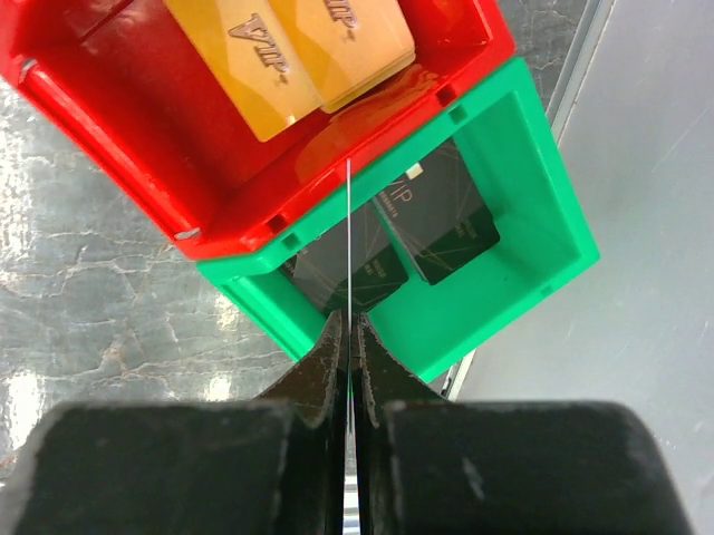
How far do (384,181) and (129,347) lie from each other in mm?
202

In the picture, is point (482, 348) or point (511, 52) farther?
point (482, 348)

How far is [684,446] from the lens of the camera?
220mm

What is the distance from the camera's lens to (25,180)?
22.8cm

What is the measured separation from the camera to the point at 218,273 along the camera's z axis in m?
0.224

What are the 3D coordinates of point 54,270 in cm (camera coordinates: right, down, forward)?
(-17.4, 0.1, 25.0)

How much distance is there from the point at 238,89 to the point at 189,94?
31 millimetres

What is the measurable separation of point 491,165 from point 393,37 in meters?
0.095

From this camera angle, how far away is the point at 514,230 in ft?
0.898

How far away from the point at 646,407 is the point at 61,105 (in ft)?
1.076

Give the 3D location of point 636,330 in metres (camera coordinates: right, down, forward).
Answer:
(0.161, 0.035, 0.248)

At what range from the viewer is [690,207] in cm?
21.8

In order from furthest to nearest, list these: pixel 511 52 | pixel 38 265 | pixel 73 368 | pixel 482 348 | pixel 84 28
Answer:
pixel 482 348, pixel 73 368, pixel 38 265, pixel 84 28, pixel 511 52

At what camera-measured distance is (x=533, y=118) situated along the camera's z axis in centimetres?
19.3

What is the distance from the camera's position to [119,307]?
26.8 cm

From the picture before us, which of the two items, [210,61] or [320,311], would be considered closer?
[210,61]

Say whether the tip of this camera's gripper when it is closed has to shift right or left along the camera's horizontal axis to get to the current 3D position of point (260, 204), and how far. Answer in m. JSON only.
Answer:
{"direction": "left", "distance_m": 0.042}

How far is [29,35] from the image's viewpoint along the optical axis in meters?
0.161

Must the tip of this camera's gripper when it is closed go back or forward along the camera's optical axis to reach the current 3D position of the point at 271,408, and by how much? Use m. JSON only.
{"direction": "back", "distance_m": 0.115}

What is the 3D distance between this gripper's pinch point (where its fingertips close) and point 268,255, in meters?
0.058

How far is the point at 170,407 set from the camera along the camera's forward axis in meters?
0.034

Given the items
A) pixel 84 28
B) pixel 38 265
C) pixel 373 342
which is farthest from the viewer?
pixel 38 265

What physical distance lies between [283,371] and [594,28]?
303mm

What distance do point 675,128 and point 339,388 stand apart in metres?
0.244

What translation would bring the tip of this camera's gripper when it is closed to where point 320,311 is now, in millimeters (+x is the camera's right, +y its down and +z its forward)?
(-20, 10, 134)

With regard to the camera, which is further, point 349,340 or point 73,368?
point 73,368

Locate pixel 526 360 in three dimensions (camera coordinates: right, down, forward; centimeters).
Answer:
(13.4, 7.2, 34.1)
